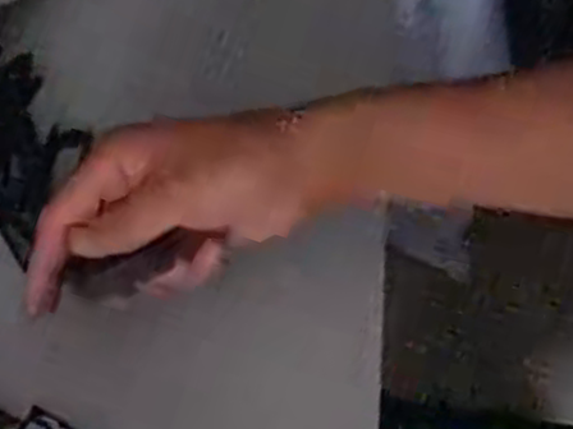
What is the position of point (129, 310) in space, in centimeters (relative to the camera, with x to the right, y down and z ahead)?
(-7.0, 4.3, 41.7)

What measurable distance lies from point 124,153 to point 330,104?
0.305 ft

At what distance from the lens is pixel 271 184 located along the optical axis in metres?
0.422

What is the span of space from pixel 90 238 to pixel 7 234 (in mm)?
83

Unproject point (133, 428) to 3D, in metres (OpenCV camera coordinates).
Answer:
(-0.068, 0.095, 0.410)

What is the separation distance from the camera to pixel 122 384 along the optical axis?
0.414 meters

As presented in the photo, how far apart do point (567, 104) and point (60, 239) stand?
0.228 metres

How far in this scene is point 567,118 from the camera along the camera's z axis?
16.30 inches

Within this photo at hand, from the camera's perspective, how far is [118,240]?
0.404 m

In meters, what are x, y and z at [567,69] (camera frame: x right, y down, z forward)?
(0.118, -0.061, 0.398)

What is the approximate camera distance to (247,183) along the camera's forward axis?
1.388 feet

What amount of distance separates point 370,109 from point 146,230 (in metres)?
0.113

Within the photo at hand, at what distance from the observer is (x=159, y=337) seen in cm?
41.7

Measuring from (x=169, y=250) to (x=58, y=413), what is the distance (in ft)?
0.287

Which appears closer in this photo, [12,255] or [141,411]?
[141,411]

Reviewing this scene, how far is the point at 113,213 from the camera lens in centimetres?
40.4

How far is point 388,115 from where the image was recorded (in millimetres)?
420

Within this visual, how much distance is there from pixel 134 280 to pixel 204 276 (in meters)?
0.031

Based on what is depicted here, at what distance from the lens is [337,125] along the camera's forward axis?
1.373 feet

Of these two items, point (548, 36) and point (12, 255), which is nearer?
point (548, 36)
